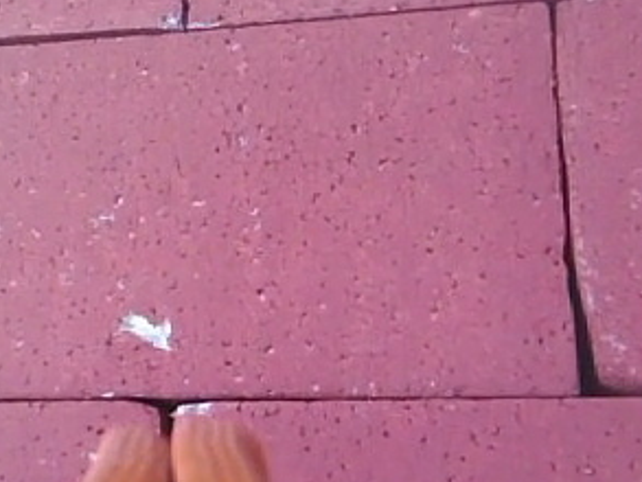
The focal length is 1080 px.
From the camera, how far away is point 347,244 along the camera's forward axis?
318mm

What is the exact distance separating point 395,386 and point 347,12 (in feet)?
0.385

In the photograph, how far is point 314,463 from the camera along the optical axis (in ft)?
0.983

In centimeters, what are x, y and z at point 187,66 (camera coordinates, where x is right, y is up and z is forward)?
(-4.2, 5.6, 34.0)

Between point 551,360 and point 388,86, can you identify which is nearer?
point 551,360

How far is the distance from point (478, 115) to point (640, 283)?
0.065 metres

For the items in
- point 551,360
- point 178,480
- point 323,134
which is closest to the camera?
point 178,480

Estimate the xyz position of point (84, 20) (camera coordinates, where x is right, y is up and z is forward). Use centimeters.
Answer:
(-7.7, 7.3, 34.8)

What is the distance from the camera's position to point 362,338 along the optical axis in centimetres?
30.9

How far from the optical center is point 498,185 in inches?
12.52

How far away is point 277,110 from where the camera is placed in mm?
333

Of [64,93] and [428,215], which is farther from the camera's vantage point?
[64,93]

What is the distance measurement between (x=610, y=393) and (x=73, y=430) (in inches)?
5.84

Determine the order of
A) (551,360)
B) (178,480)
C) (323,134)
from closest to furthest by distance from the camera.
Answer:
(178,480) < (551,360) < (323,134)

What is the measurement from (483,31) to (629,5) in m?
0.041

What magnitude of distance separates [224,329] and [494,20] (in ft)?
0.403

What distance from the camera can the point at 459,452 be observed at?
297 millimetres

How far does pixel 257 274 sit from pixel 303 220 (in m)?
0.021

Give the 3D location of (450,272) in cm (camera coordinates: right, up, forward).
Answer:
(3.6, -0.9, 31.2)

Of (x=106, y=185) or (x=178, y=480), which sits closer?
(x=178, y=480)

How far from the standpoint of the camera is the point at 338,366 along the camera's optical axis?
30.8cm

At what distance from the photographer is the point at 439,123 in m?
0.326

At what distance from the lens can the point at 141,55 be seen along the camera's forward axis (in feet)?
1.127
